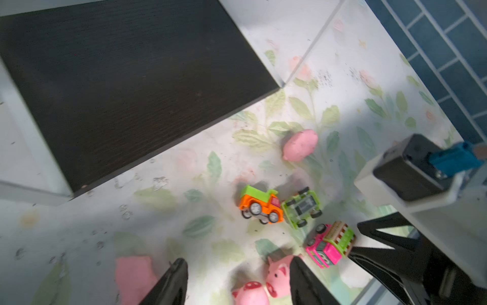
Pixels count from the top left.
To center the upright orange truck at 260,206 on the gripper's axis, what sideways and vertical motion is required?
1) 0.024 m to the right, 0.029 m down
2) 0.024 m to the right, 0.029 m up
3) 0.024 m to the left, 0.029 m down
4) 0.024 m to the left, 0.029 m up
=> 1
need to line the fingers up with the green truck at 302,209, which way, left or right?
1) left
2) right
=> 2
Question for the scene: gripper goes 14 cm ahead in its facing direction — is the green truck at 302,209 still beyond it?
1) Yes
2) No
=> 2
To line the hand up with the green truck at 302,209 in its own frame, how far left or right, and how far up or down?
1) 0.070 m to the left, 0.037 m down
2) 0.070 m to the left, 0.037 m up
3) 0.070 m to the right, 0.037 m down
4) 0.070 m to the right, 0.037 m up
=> 3
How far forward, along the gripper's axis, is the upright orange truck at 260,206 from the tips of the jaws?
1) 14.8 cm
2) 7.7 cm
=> 2
